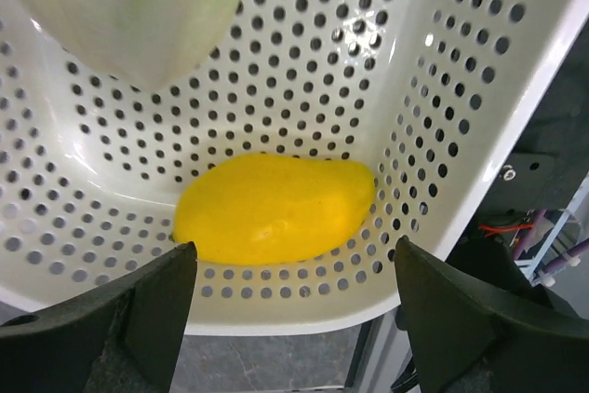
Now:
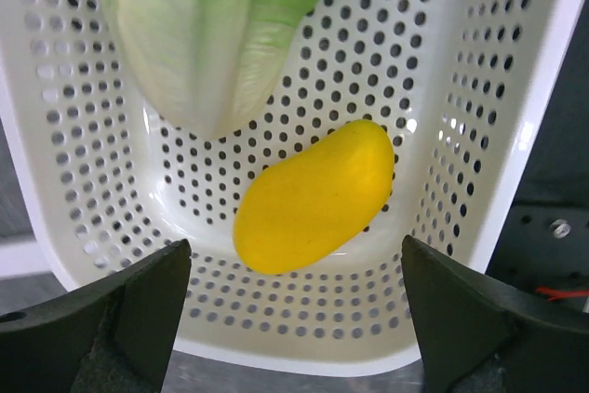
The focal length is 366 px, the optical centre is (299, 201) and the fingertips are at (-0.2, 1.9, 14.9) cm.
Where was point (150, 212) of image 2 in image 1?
[66, 171]
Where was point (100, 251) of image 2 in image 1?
[9, 231]
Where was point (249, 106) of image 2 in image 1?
[200, 48]
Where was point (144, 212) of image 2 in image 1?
[59, 172]
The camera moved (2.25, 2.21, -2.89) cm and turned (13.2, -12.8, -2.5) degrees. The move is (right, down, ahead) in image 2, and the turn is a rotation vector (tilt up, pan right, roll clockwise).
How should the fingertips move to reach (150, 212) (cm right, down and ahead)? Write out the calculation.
In image 1: (66, 171)
Lens distortion: small
With the camera's turn undone = (66, 171) rotated by (-13.2, 12.8, 2.5) degrees = (167, 247)
Parallax in y = 247 − 212 = 35 px
Pixels from centre = 247 − 201 = 46 px
Depth = (focal length × move down − pixels from centre × move ahead) / parallax = (366 × 2.21 − 46 × (-2.89)) / 35 = (808.86 − (-132.94)) / 35 = 941.8 / 35 = 26.9 cm
Right of the camera = (x − centre x) × depth / focal length = (150 − 299) × 26.9 / 366 = -11.0 cm
Down from the camera = (y − centre y) × depth / focal length = (212 − 201) × 26.9 / 366 = 0.8 cm
Offset = (right, down, depth) − fingertips = (-11.0, 0.8, 26.9) − (-0.2, 1.9, 14.9) = (-10.8, -1.1, 12.0) cm
Would closing now pinch that exact spot? no
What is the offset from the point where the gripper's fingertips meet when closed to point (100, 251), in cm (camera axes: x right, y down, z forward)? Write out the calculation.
In image 1: (9, 231)
Lens distortion: small
With the camera's turn undone = (9, 231) rotated by (-13.2, 12.8, 2.5) degrees = (113, 299)
Parallax in y = 299 − 251 = 48 px
Pixels from centre = 299 − 201 = 98 px
Depth = (focal length × move down − pixels from centre × move ahead) / parallax = (366 × 2.21 − 98 × (-2.89)) / 48 = (808.86 − (-283.22)) / 48 = 1092.08 / 48 = 22.8 cm
Right of the camera = (x − centre x) × depth / focal length = (100 − 299) × 22.8 / 366 = -12.4 cm
Down from the camera = (y − centre y) × depth / focal length = (251 − 201) × 22.8 / 366 = 3.1 cm
Offset = (right, down, depth) − fingertips = (-12.4, 3.1, 22.8) − (-0.2, 1.9, 14.9) = (-12.2, 1.2, 7.9) cm
Would closing now pinch that exact spot? no
